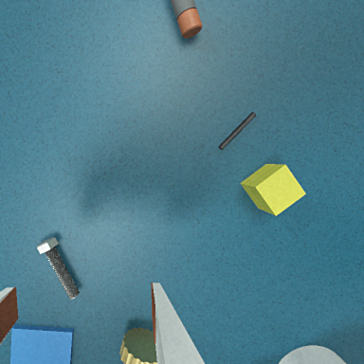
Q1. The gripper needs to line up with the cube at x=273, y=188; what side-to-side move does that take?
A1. right: 5.2 inches

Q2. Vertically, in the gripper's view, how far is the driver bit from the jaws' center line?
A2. up: 3.7 inches

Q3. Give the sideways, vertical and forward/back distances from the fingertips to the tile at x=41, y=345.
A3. left: 2.3 inches, down: 3.7 inches and forward: 3.4 inches

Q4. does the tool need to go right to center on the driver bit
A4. yes

